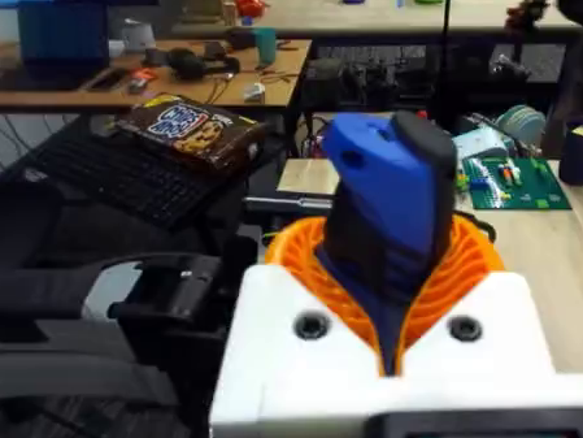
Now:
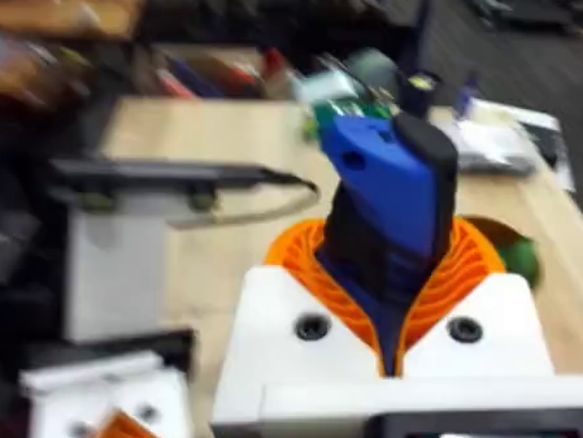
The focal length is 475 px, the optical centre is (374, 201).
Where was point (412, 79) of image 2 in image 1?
[576, 130]
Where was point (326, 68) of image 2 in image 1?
[477, 126]
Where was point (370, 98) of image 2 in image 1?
[519, 153]
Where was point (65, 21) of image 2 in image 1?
[240, 95]
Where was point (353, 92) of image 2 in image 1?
[504, 149]
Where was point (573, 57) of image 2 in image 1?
out of view
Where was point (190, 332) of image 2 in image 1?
hidden
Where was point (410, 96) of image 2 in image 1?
[574, 147]
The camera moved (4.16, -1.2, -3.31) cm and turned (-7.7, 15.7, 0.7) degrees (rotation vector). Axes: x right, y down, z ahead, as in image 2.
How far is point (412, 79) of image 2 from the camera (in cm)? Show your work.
Same point in image 1: (576, 130)
Lens distortion: small
Without the rotation = (576, 130) rotated by (7.7, -15.7, -0.7) degrees = (437, 69)
Parallax in x = 437 − 412 = 25 px
Pixels from centre = 437 − 374 = 63 px
Depth = (focal length × move right − pixels from centre × move ahead) / parallax = (475 × 4.16 − 63 × (-3.31)) / 25 = (1976 − (-208.53)) / 25 = 2184.53 / 25 = 87.4 cm
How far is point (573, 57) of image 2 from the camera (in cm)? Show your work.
Same point in image 1: out of view, so can't triangulate
Depth ≈ 359.1 cm
